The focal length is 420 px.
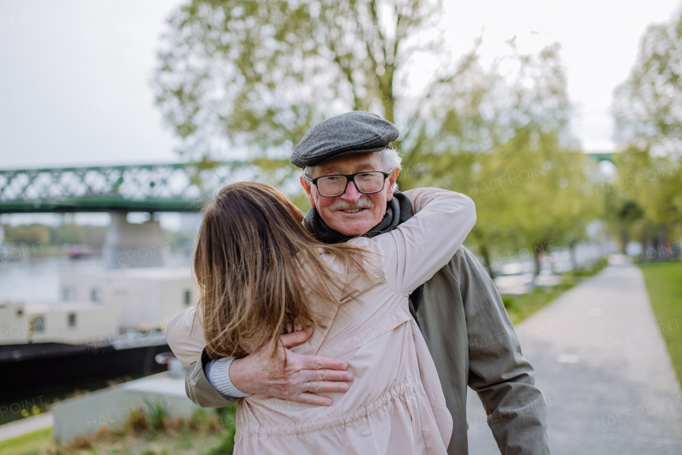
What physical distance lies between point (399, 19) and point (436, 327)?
5.22 meters

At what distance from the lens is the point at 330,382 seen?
1.22m

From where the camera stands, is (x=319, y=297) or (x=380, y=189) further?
(x=380, y=189)

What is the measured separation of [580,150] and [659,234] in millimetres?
47953

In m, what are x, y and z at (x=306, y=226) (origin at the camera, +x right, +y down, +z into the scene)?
(-0.13, 0.00, 1.60)

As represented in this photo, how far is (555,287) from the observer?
2301cm

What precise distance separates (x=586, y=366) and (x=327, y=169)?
750 cm

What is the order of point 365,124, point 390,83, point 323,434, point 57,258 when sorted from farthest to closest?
point 57,258 → point 390,83 → point 365,124 → point 323,434

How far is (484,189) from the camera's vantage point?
24.8 feet

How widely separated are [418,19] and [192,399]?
5443 mm

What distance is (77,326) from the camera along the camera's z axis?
12135 mm

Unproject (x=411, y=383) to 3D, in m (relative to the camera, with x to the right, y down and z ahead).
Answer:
(0.21, 0.47, 1.28)

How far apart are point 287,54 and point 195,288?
5.03 m

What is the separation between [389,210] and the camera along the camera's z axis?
161 cm

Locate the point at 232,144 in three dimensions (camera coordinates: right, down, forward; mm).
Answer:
(-1691, -1279, 6525)

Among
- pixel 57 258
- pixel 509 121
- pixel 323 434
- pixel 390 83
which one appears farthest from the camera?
pixel 57 258

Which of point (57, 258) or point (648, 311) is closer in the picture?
point (57, 258)

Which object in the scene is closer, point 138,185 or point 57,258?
point 57,258

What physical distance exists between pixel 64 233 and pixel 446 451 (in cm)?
1012

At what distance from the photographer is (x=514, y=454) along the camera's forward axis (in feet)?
4.46

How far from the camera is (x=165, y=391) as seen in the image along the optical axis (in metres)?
5.90

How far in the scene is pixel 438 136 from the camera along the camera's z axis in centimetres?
654

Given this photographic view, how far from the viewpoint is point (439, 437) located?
1.27 meters
